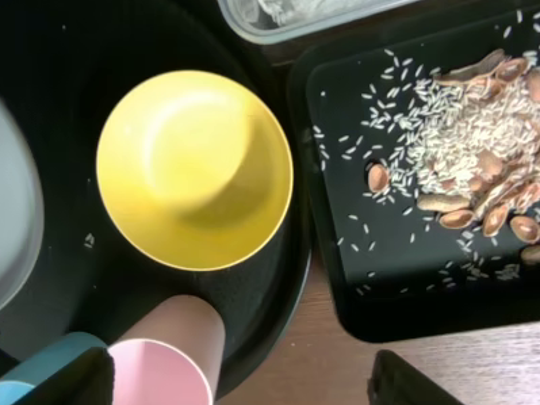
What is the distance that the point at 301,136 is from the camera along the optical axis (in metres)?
0.290

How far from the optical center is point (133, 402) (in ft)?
0.930

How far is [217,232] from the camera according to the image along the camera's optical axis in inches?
11.97

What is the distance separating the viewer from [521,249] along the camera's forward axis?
29.8 cm

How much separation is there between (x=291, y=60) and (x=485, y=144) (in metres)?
0.130

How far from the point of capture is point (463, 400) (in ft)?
1.094

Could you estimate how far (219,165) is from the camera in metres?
0.300

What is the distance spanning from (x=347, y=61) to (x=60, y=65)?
7.72 inches

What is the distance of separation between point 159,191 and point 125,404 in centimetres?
14.4

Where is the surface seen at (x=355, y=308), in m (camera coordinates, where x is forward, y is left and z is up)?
(0.315, -0.060, -0.075)

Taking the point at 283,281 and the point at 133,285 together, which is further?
the point at 133,285

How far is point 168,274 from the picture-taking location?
0.329m

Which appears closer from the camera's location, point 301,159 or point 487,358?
point 301,159

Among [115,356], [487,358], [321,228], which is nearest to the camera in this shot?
[115,356]

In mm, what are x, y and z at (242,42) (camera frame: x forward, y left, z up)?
(276, 17, 100)

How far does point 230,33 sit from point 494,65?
0.160 meters

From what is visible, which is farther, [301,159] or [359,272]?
[359,272]

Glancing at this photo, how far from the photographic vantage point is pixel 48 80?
0.303m

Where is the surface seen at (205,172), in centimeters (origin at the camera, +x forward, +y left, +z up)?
(30.2, 4.5, 2.1)

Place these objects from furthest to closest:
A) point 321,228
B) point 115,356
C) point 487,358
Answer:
point 487,358 > point 321,228 > point 115,356

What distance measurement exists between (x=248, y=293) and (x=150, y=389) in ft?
0.310

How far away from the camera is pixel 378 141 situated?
0.955 feet

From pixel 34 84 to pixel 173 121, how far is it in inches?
4.29
